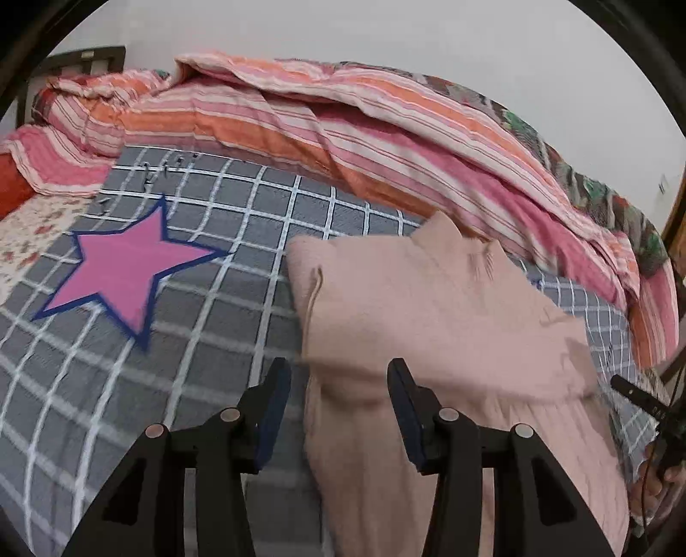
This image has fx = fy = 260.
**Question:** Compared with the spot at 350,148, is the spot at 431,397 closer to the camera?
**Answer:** Yes.

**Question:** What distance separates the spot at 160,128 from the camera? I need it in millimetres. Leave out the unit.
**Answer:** 254

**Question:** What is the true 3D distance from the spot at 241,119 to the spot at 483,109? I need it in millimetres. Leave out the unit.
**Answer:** 406

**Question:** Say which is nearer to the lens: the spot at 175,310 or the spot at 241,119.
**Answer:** spot at 175,310

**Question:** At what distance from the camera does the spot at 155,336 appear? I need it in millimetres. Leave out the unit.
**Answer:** 136

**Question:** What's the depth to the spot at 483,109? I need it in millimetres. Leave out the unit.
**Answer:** 330

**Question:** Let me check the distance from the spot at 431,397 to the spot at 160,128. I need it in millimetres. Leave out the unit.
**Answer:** 434

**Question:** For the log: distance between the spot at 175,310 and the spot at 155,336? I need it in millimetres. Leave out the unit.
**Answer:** 25

